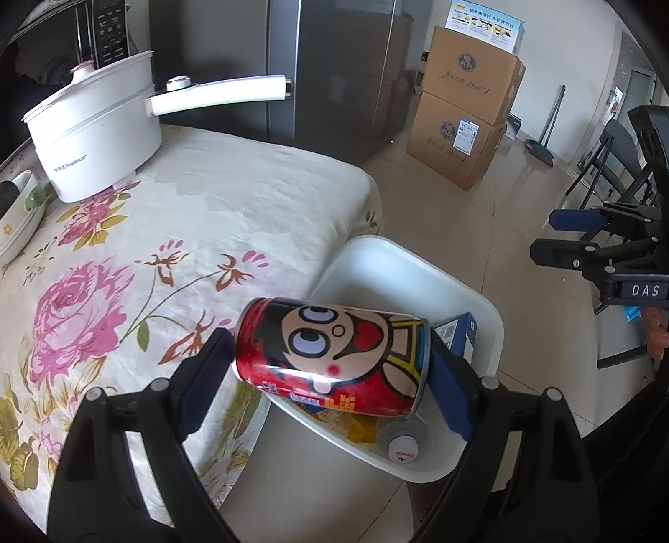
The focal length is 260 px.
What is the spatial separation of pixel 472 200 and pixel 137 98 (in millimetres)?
1050

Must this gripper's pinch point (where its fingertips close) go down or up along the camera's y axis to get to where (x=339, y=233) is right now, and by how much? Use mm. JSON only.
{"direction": "up", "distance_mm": 64}

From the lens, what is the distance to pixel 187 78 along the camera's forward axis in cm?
25.1

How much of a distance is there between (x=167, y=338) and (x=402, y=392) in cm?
16.5

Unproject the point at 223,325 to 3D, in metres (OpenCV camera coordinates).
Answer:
(-0.072, 0.045, 0.174)

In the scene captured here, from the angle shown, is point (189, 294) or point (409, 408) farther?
point (189, 294)

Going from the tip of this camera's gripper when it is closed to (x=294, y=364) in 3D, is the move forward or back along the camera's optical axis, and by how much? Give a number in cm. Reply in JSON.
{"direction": "back", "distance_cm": 3.2}

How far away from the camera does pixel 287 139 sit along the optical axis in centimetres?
47.2

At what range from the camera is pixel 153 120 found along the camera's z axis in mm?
277

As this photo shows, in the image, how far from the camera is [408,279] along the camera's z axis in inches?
12.52

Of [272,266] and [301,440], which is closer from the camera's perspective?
[272,266]

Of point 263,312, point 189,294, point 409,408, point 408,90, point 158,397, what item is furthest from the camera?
point 408,90

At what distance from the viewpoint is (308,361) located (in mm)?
98

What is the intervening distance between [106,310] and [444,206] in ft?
3.022

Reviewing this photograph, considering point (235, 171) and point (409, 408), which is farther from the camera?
point (235, 171)

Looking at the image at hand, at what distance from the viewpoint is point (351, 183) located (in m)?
0.293

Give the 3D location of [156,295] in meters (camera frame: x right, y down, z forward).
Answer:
(-0.140, 0.027, 0.183)

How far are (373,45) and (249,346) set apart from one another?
72.0 cm

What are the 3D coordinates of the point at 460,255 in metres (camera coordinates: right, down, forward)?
(0.397, -0.022, 0.674)

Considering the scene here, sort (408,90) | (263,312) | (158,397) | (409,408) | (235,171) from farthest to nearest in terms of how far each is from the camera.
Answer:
(408,90)
(235,171)
(263,312)
(409,408)
(158,397)

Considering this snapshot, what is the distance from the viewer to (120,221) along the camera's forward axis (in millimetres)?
233

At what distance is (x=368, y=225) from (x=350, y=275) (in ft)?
0.235

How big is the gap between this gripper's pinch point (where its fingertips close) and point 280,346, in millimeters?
33

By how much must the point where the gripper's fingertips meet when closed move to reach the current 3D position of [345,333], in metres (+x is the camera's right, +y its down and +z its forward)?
(0.009, -0.006, -0.028)

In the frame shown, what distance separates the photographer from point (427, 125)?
0.857 m

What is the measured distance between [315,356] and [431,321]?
28.8 cm

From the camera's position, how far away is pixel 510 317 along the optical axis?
1.838 feet
